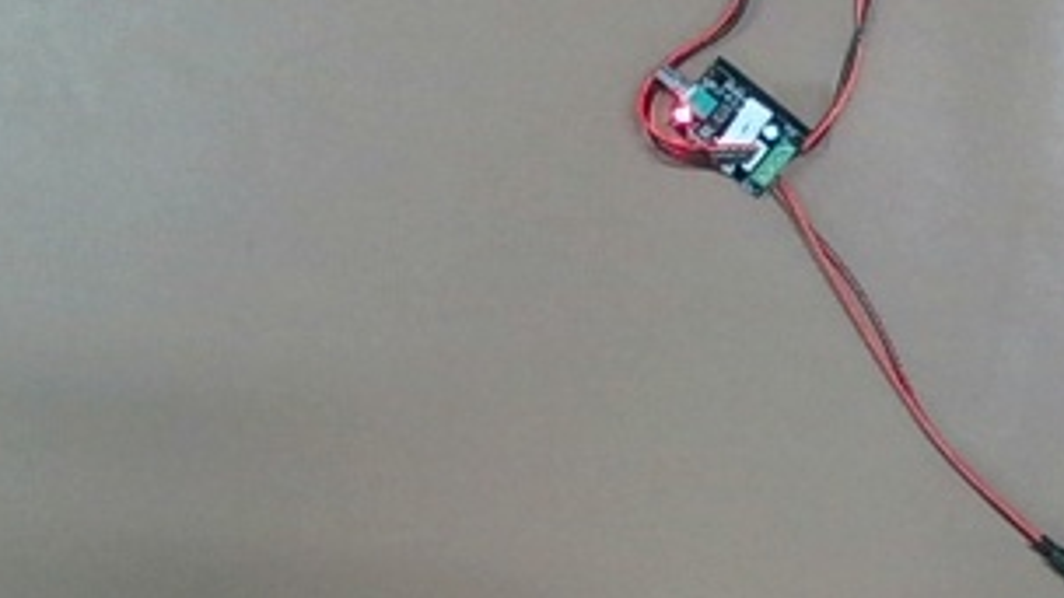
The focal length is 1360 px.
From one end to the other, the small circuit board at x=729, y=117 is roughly 4.9 cm.
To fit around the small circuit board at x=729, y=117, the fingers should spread 3.4 cm.
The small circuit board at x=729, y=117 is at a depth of 55.0 cm.
